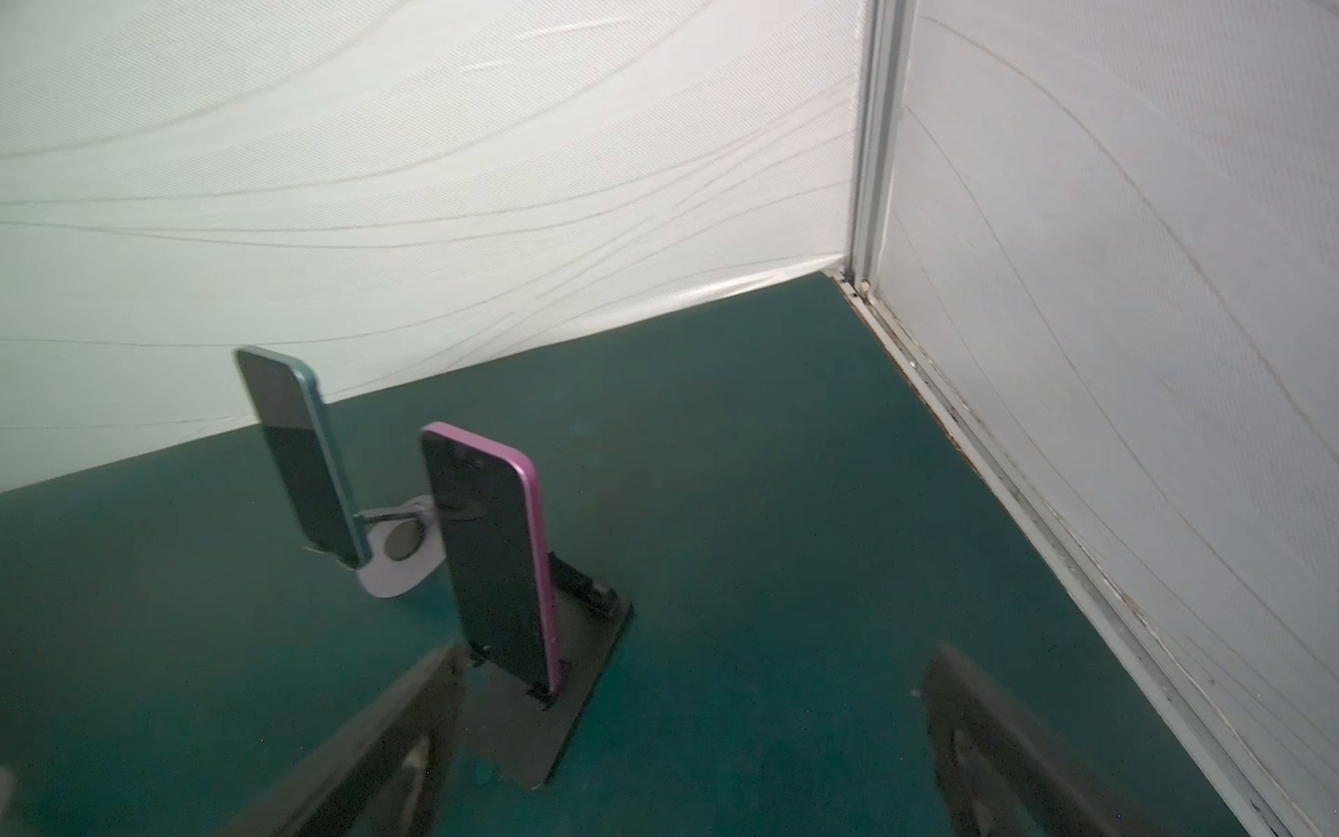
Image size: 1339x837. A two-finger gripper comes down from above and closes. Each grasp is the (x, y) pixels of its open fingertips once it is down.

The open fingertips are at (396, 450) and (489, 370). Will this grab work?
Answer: No

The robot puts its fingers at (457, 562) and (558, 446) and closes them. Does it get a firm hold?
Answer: Yes

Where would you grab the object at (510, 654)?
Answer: [[439, 563], [517, 437]]

